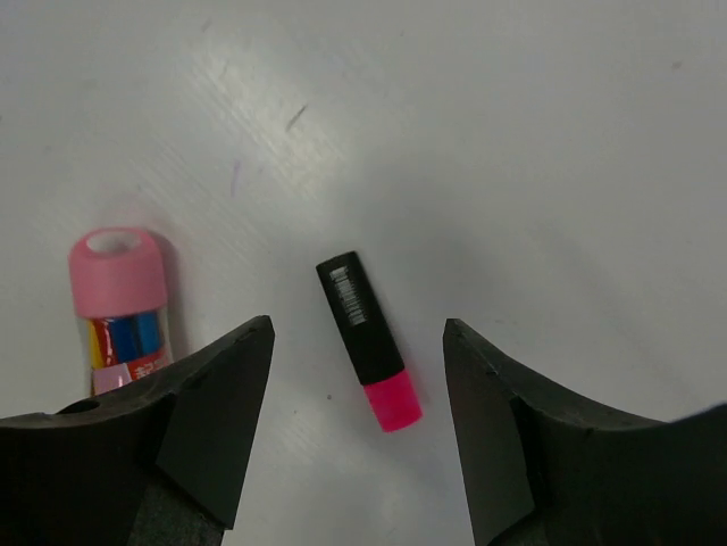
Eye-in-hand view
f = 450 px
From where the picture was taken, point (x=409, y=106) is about 23.3 cm away.
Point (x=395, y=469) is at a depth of 27.3 cm.
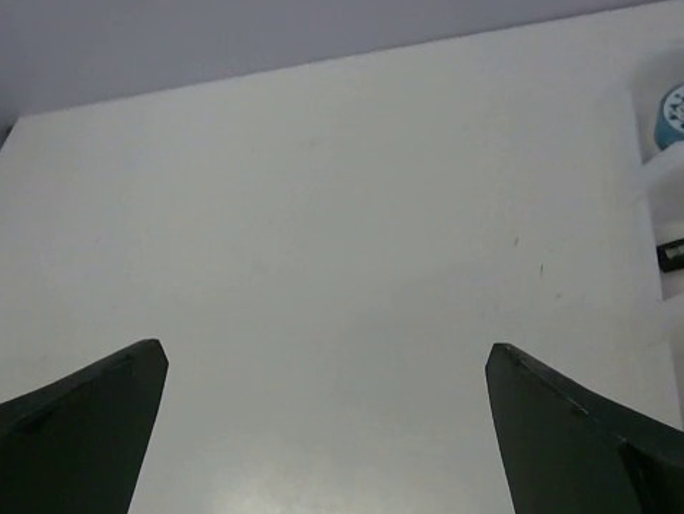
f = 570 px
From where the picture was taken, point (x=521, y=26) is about 65.4 cm away.
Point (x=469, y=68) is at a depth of 64.1 cm.
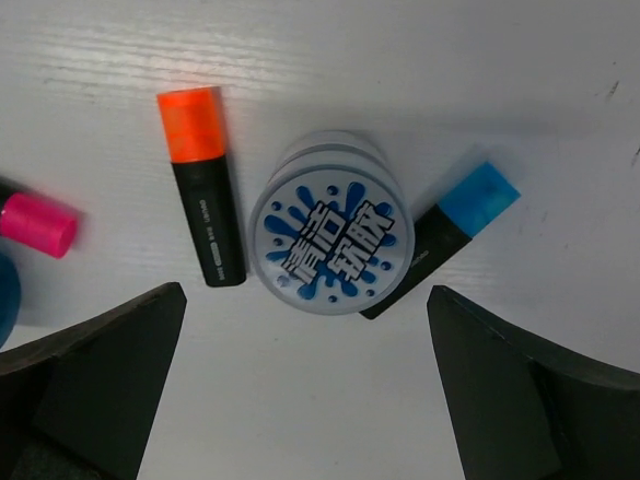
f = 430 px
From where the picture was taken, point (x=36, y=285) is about 25.7 cm away.
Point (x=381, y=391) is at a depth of 27.9 cm.
